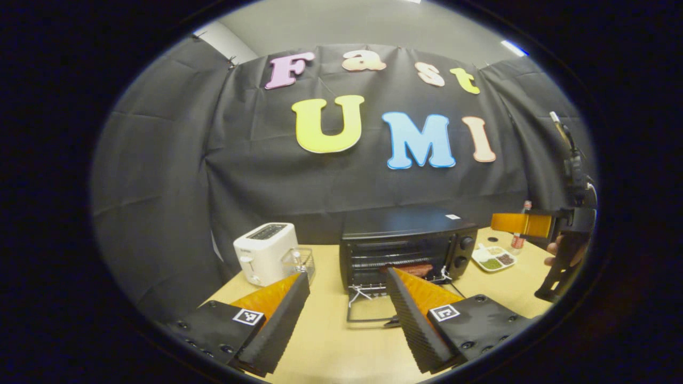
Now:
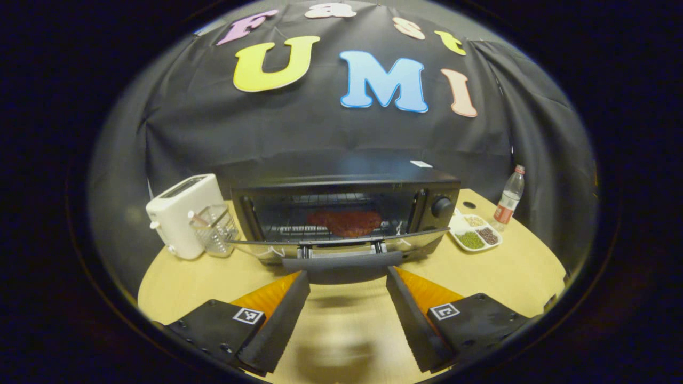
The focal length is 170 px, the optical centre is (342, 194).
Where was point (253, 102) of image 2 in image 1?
[316, 161]
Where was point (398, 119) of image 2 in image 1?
[433, 175]
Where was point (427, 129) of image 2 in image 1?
[456, 181]
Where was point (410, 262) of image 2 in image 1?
[446, 284]
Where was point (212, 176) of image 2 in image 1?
[291, 225]
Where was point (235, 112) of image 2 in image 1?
[300, 170]
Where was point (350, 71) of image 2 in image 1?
[392, 134]
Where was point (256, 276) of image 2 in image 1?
[340, 301]
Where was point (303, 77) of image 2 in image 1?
[358, 141]
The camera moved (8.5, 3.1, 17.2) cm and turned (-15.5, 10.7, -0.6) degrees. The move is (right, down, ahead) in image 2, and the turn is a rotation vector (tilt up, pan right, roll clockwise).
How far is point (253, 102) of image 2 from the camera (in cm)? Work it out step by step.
Match in image 1: (316, 161)
Lens distortion: too large to triangulate
Depth: about 49.7 cm
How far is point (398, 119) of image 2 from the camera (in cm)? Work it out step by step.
Match in image 1: (433, 175)
Lens distortion: too large to triangulate
Depth: about 59.2 cm
